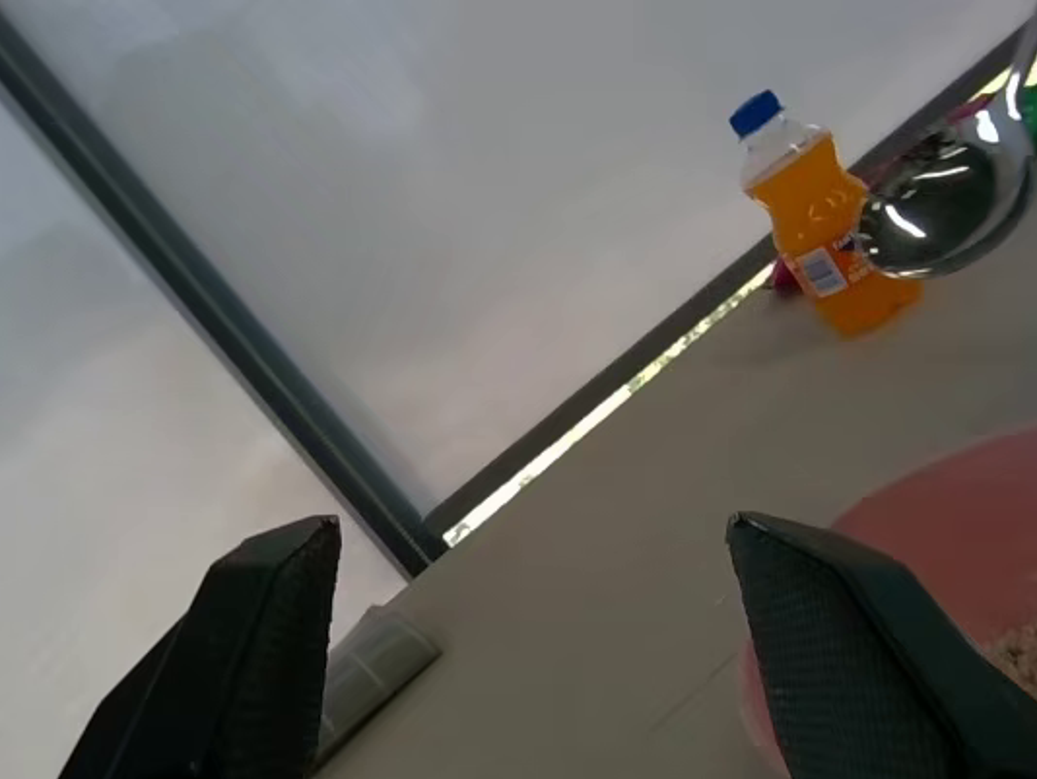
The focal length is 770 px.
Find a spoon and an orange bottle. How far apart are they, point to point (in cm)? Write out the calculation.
Spoon: at (952, 199), depth ≈ 21.8 cm
Orange bottle: at (797, 175), depth ≈ 46.4 cm
Gap in the image plane ≈ 12.0 cm
Depth gap = 46.4 - 21.8 = 24.6 cm
Distance = sqrt(gap in the image plane^2 + depth gap^2) = sqrt(12.0^2 + 24.6^2) = 27.4 cm
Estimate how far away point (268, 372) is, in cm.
82.7
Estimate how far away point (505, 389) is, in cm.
84.9
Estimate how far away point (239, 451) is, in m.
0.828
